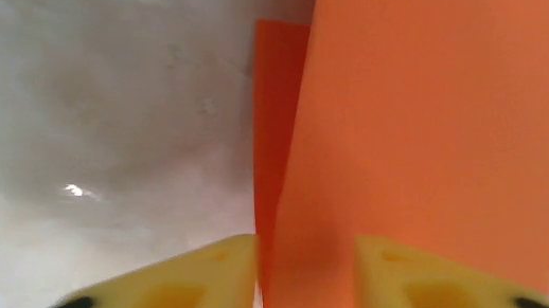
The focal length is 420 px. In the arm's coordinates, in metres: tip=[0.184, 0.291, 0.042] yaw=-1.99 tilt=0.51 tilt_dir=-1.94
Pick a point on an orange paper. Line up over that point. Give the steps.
Orange paper: pixel (434, 139)
Where the gripper would land: (284, 224)
Offset right in the picture ≈ 0.054 m
Offset up in the picture ≈ 0.007 m
Picture right, in the arm's axes = (cos(yaw), sin(yaw)) = (cos(-1.99), sin(-1.99)) = (-0.407, -0.913)
Picture up, in the arm's axes = (-sin(yaw), cos(yaw)) = (0.913, -0.407)
Move = offset right × picture right + offset up × picture up = 0.054 × (-0.407, -0.913) + 0.007 × (0.913, -0.407) = (-0.016, -0.052) m
New position = tip + move = (0.184, 0.291) + (-0.016, -0.052) = (0.168, 0.239) m
Distance to move = √((-0.016)² + (-0.052)²) = 0.054 m
Already lined up (within 0.02 m)? 0.054 ≥ 0.02, so no
